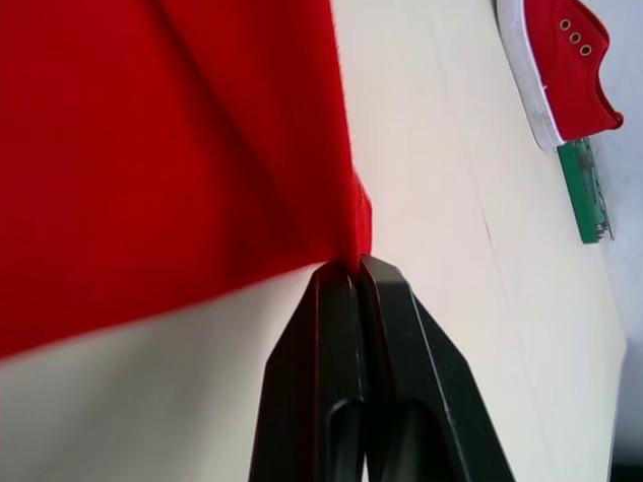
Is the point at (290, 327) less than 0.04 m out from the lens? no
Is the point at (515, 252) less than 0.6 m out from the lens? yes
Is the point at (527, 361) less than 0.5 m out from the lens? yes
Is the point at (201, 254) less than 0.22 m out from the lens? yes
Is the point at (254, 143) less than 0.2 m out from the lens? yes
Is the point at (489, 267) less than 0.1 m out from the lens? no
